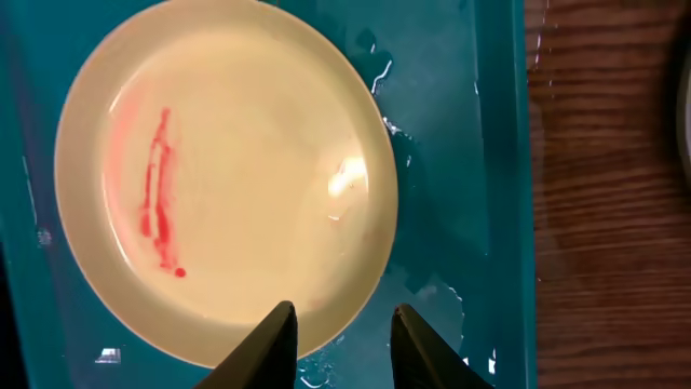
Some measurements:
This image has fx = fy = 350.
In end-effector terms, how much left/right and up/down until the tool tip points at the tray at (435,50) (mm)? A rough figure will do. Number only. Count left and down as positive.
(-43, -64)

What's the approach distance from the fingertips to the tray at (435,50) (mm)? A rough figure will do. Number only.
103

